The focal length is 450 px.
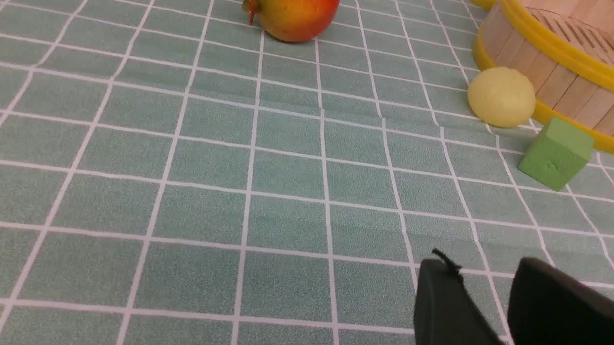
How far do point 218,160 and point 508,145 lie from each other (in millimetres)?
228

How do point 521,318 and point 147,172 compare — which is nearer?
point 521,318

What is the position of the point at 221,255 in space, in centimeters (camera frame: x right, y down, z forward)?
(-4.3, 4.2, 22.4)

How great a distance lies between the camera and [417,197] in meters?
0.29

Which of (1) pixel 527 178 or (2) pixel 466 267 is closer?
(2) pixel 466 267

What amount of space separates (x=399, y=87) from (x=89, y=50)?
0.775ft

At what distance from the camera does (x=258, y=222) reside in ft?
0.80

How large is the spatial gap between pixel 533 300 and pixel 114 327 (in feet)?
0.54

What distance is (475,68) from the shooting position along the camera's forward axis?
42.9 cm

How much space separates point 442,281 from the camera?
0.330 ft

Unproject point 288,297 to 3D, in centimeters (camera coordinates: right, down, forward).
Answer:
(-0.9, 6.1, 21.6)

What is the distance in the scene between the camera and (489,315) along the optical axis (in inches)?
9.27

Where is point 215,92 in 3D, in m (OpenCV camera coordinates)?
(-0.064, -0.056, 0.313)

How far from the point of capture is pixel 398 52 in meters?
0.42

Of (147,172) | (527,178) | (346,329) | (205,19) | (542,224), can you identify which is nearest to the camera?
(346,329)

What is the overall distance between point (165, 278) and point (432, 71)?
30.3 cm

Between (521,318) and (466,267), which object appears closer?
(521,318)

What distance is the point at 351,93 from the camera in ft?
1.16

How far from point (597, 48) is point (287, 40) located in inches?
13.18

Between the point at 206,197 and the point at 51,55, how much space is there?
155mm

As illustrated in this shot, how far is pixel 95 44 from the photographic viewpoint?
318 millimetres

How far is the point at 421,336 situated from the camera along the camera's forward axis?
0.353ft

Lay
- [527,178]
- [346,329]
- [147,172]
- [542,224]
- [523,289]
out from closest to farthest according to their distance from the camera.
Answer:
[523,289] → [346,329] → [147,172] → [542,224] → [527,178]
